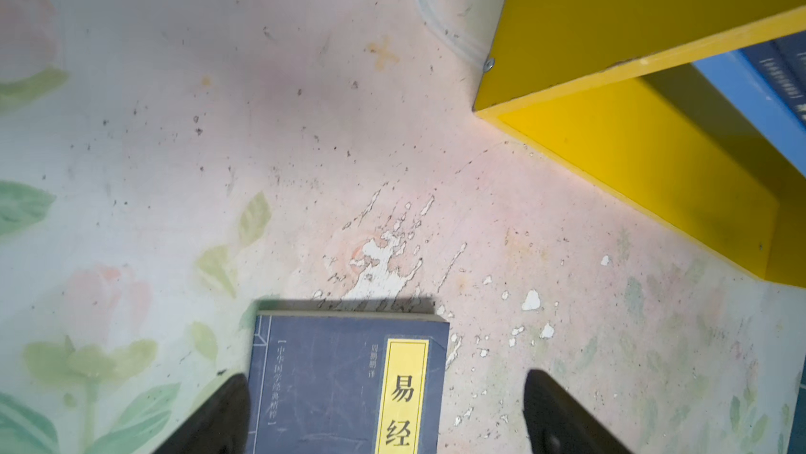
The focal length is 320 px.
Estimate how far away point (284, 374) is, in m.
0.197
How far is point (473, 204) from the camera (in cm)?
25.8
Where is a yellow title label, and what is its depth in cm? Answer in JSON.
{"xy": [405, 354], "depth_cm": 22.3}
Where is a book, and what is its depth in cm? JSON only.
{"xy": [345, 378], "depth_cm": 21.0}
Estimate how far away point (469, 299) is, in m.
0.261
